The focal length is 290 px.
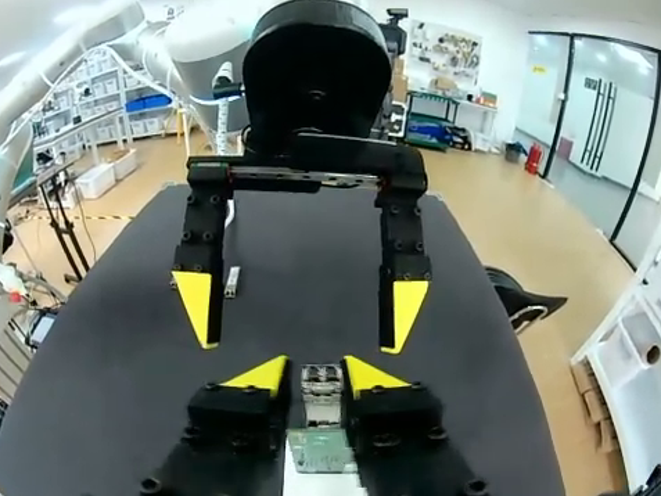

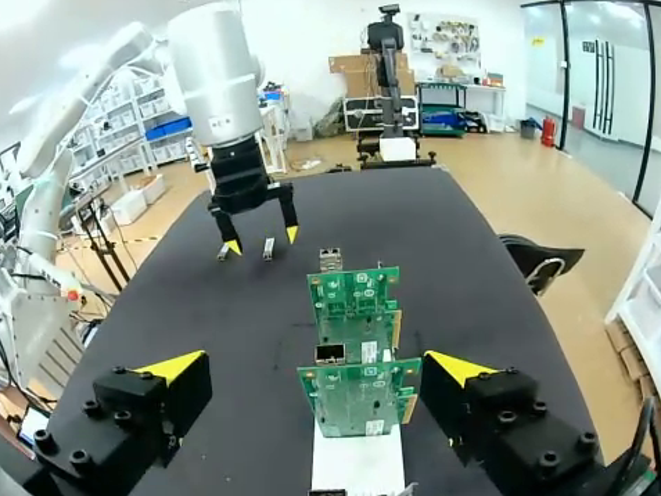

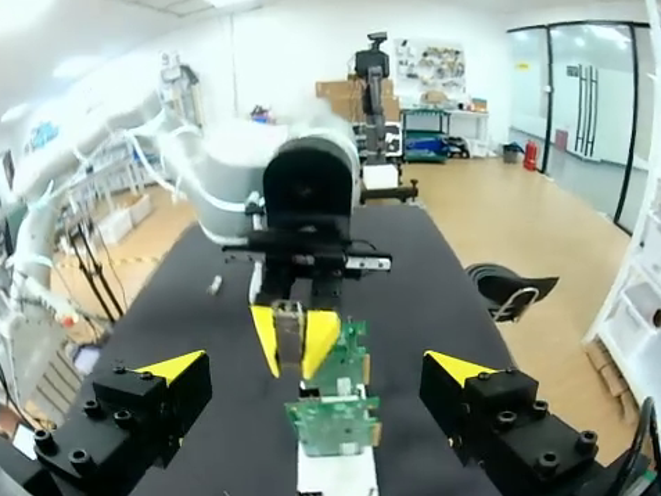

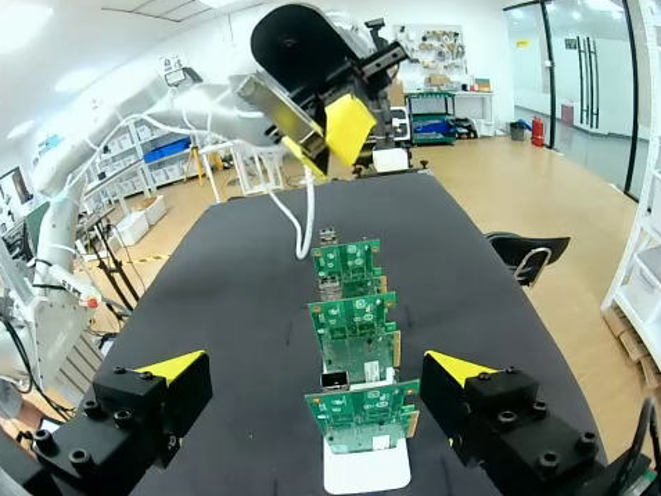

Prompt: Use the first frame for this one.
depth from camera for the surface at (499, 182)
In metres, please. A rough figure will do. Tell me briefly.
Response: Estimated at 2.7 m.

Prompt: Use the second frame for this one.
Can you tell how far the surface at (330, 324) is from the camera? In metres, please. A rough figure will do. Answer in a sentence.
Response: It's about 0.2 m away.

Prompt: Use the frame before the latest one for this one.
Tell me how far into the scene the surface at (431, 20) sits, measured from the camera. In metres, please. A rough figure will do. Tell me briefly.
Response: Approximately 2.7 m.

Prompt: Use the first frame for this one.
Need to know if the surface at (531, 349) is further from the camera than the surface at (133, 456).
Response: yes

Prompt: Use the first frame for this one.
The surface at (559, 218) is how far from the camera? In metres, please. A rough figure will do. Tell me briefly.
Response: About 2.3 m from the camera.

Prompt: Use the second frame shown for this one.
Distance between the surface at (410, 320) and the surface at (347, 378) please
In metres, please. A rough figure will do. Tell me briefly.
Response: Best guess: 0.2 m.

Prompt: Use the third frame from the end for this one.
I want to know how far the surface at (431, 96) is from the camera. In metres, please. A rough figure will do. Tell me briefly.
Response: 3.2 m, roughly.

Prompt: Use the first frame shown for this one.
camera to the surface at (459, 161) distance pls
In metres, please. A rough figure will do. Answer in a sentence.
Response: That's 3.1 m.

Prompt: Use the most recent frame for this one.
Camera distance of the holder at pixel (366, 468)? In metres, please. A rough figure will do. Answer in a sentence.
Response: That's 0.2 m.

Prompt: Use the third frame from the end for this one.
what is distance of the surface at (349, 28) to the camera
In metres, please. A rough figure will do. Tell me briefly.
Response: Close to 2.7 m.

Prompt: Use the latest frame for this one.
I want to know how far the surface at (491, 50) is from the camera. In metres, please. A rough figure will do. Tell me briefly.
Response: Around 2.9 m.

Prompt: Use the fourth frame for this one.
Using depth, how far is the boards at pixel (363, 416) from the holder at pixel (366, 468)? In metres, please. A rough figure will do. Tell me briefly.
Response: Around 0.1 m, point to point.

